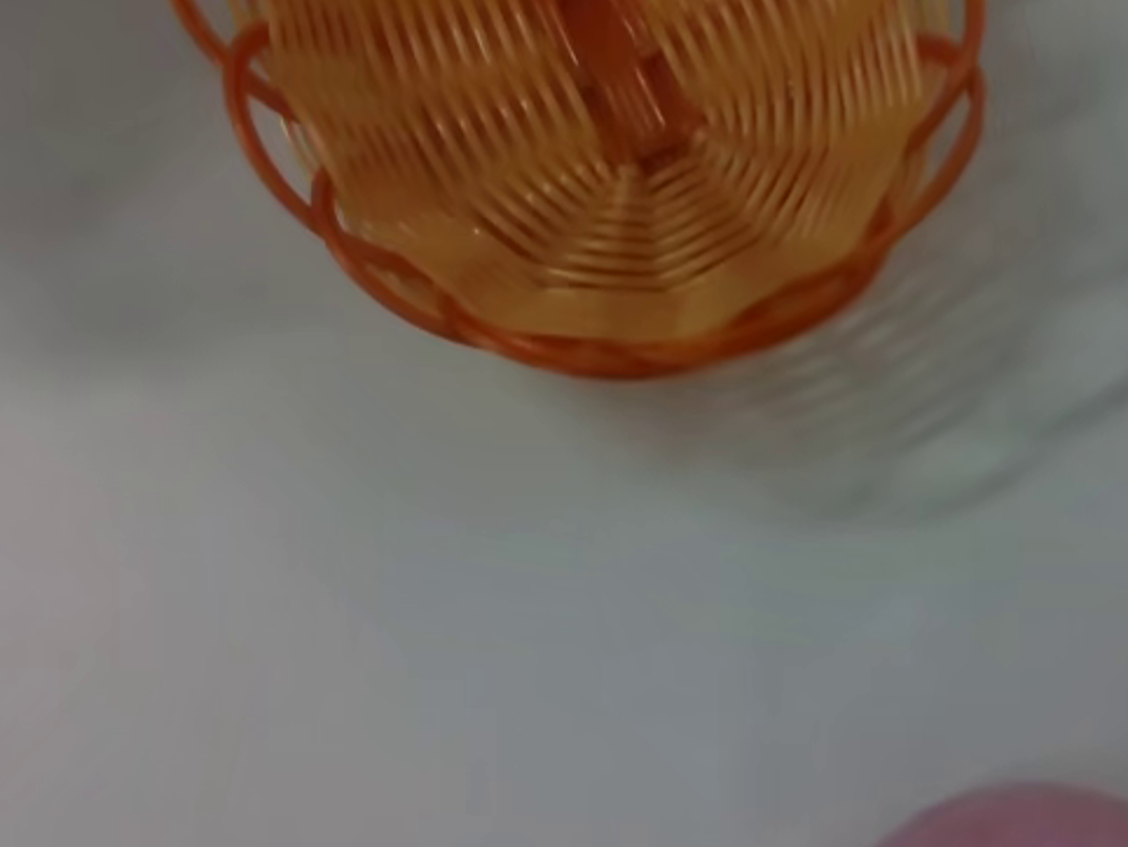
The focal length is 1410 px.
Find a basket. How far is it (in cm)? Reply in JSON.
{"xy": [607, 62], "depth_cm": 26.3}
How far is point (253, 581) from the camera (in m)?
0.237
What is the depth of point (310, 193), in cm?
23.4
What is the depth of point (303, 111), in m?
0.232
